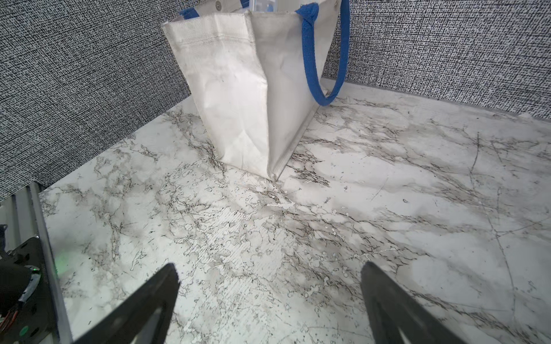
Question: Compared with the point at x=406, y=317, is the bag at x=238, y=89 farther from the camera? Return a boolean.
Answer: true

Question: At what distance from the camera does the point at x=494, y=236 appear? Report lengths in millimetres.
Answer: Depth: 247 millimetres.

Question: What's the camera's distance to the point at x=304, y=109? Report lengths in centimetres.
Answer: Its depth is about 38.4 centimetres.

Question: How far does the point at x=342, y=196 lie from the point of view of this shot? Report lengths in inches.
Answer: Looks like 12.6 inches.

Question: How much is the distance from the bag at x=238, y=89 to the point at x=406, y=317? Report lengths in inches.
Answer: About 11.4 inches apart.

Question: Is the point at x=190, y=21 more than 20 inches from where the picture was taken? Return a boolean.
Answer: false

